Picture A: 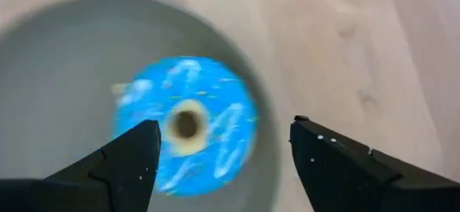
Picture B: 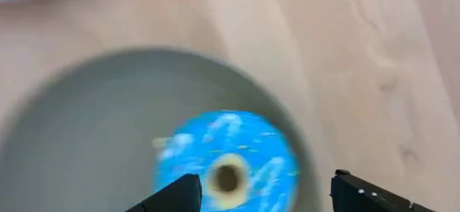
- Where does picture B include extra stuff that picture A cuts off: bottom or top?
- Top.
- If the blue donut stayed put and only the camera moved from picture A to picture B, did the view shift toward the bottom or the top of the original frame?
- The top.
